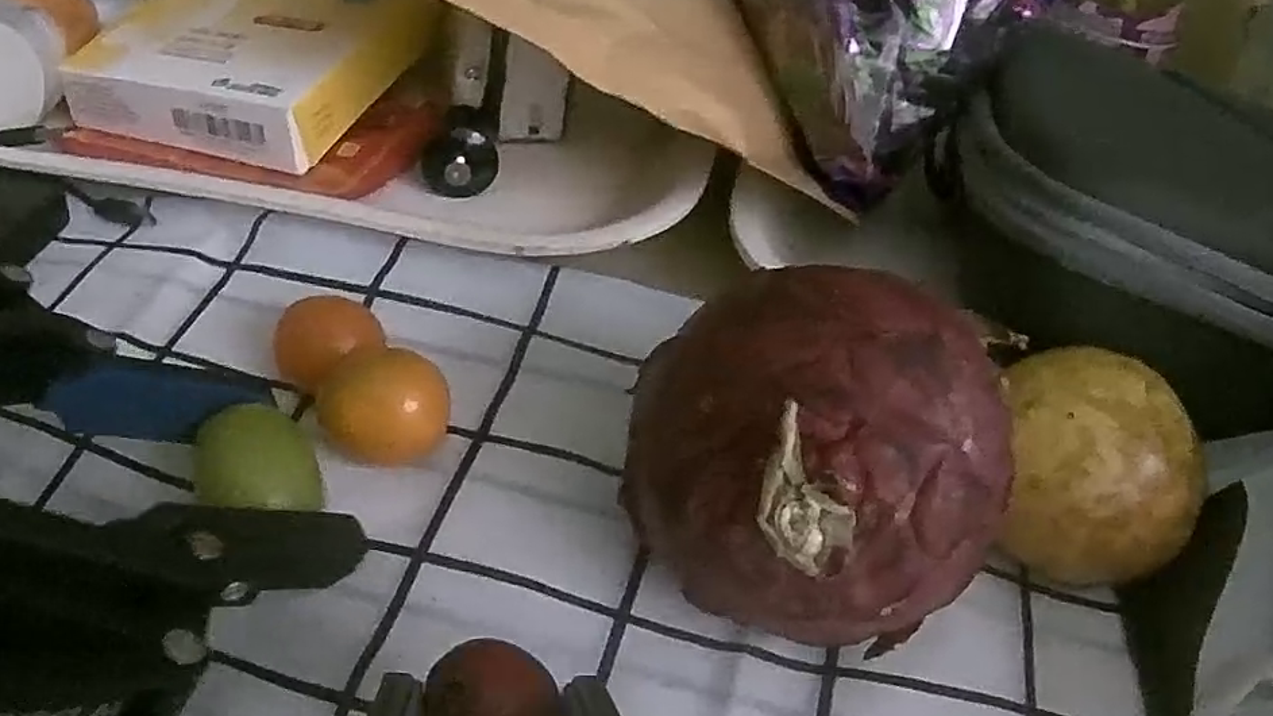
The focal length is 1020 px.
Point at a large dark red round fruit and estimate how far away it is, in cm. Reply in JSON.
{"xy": [821, 454], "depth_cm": 16.3}
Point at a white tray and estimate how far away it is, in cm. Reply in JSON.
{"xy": [585, 212], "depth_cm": 30.3}
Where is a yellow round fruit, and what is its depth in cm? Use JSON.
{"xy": [1099, 462], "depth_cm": 18.8}
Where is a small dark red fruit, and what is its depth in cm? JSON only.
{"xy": [490, 704], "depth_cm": 14.0}
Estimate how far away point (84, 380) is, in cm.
20.2
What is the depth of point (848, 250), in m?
0.277
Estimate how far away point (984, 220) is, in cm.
22.7
